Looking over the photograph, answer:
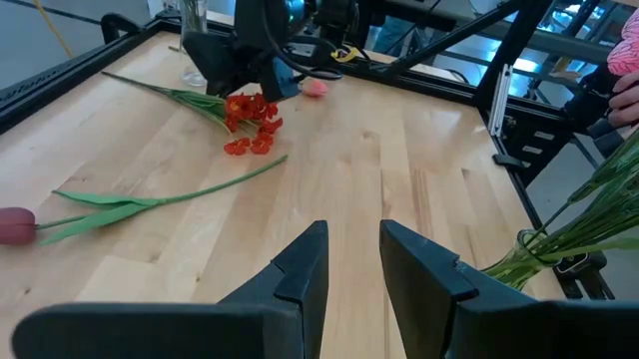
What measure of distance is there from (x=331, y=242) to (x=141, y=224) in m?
0.213

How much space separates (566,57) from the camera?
228.1 cm

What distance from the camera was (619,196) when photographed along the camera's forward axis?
0.636 ft

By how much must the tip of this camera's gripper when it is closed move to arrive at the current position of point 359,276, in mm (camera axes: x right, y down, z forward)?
(32, 85, 249)

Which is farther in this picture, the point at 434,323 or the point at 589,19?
the point at 589,19

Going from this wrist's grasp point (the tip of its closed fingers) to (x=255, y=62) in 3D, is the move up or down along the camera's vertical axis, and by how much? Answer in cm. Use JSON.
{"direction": "up", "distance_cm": 17.4}

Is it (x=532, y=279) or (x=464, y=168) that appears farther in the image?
(x=464, y=168)

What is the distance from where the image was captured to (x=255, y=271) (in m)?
0.339

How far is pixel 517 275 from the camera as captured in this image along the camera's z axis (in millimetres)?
272

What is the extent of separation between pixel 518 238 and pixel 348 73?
21.69 inches

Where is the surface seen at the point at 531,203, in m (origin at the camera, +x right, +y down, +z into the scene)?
(0.337, 0.034, 0.516)

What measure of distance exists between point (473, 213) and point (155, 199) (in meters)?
0.428

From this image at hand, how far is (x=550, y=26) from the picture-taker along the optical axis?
2434 millimetres

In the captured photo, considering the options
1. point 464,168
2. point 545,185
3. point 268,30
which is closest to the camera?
point 268,30

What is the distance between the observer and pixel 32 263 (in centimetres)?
29.9

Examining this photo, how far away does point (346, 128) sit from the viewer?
1.859ft

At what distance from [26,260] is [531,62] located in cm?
326.4

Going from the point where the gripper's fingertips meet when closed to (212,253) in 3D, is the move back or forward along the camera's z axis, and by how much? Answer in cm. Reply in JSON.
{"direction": "forward", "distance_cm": 23.4}

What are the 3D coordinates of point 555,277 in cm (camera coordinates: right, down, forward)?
(30.0, 12.2, 41.2)

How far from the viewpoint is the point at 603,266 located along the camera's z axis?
1.267 feet

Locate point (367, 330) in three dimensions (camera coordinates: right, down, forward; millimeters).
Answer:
(45, 146, 317)

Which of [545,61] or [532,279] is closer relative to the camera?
[532,279]

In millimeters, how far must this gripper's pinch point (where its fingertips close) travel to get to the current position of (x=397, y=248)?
26

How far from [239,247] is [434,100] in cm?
56.3

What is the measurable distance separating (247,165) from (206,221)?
110 millimetres

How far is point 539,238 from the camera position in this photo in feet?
0.838

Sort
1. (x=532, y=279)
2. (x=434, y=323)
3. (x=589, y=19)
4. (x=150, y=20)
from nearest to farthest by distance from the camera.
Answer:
1. (x=434, y=323)
2. (x=532, y=279)
3. (x=150, y=20)
4. (x=589, y=19)
